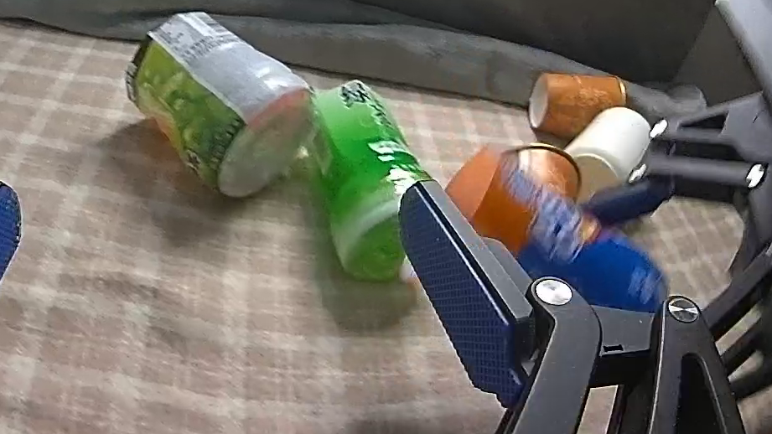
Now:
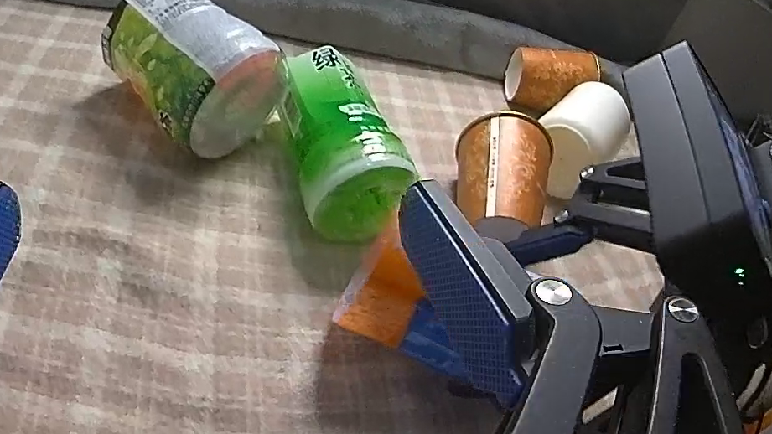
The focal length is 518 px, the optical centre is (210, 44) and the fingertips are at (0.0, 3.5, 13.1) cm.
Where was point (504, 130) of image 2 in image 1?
[533, 163]
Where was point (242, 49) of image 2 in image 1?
[272, 89]
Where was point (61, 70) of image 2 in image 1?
[84, 106]
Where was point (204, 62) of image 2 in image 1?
[233, 102]
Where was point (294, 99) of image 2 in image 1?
[324, 136]
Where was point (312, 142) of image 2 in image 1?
[343, 181]
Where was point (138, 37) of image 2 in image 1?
[164, 75]
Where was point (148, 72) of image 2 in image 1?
[175, 112]
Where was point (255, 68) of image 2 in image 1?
[285, 107]
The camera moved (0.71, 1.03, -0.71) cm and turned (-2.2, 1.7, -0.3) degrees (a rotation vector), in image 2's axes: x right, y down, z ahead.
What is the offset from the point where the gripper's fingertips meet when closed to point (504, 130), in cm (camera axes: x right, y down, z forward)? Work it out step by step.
Same point in image 1: (533, 163)
Lens distortion: too large to triangulate
Depth by eye ≈ 28.4 cm
Right of the camera ≈ 18.4 cm
Down from the camera ≈ 5.4 cm
Offset = (right, down, depth) - fingertips = (18.4, 5.4, 28.4) - (0.0, 3.5, 13.1) = (18.4, 1.9, 15.3) cm
Between the fingers? no
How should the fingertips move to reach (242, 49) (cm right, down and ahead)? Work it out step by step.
Same point in image 1: (272, 89)
Lens distortion: small
Corrected for the turn = (272, 89) rotated by (2.2, -1.7, 0.3) degrees = (256, 69)
Disparity in y = 69 - 49 = 20 px
Pixels from centre = 69 - 44 = 25 px
Depth = (focal length · move down - pixels from centre · move ahead) / disparity = (518 · 1.03 - 25 · (-0.71)) / 20 = (533.54 - (-17.75)) / 20 = 551.29 / 20 = 27.6 cm
Right of the camera = (x - centre x) · depth / focal length = (242 - 210) · 27.6 / 518 = 1.7 cm
Down from the camera = (y - centre y) · depth / focal length = (49 - 44) · 27.6 / 518 = 0.3 cm
Offset = (right, down, depth) - fingertips = (1.7, 0.3, 27.6) - (0.0, 3.5, 13.1) = (1.7, -3.2, 14.5) cm
Between the fingers? no
